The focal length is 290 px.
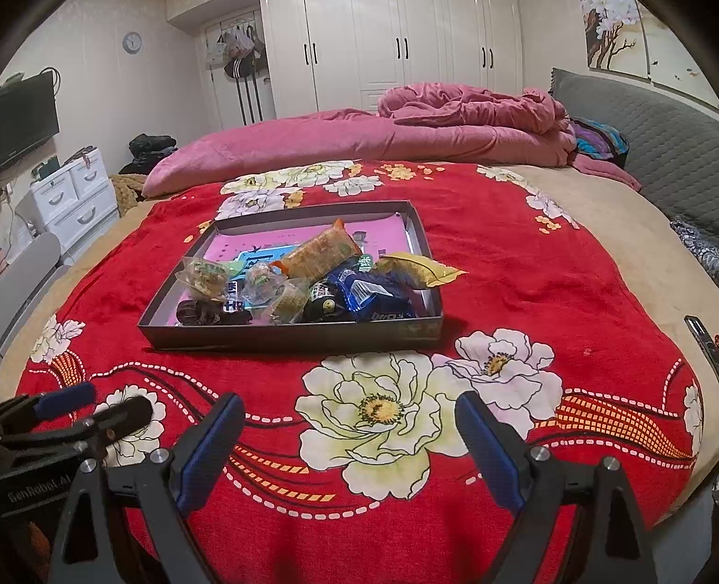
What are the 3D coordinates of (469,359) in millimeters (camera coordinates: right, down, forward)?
(88, 52, 210)

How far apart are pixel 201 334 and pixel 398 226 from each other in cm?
27.3

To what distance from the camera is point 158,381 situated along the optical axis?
21.1cm

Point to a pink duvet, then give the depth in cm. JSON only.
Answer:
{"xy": [402, 129], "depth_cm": 66.2}

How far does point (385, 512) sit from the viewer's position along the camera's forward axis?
0.422 ft

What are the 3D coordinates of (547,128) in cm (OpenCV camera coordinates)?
(65.9, -59.3, 72.2)

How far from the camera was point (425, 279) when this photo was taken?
22.1 cm

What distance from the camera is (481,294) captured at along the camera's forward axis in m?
0.269

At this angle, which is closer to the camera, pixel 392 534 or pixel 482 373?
pixel 392 534

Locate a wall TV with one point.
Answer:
(15,121)

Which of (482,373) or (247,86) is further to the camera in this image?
(247,86)

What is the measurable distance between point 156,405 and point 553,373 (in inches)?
13.29

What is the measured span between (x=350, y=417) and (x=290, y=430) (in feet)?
0.143

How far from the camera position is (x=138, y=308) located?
305 mm

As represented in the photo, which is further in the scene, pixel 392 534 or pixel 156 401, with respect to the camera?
pixel 156 401

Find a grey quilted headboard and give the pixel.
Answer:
(657,145)

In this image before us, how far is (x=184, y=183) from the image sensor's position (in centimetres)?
68.2

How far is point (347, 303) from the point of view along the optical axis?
22.3 cm

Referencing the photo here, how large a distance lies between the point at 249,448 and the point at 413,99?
1.097 m

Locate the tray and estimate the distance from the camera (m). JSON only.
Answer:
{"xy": [289, 337], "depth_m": 0.227}

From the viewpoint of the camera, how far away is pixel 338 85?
208.4cm
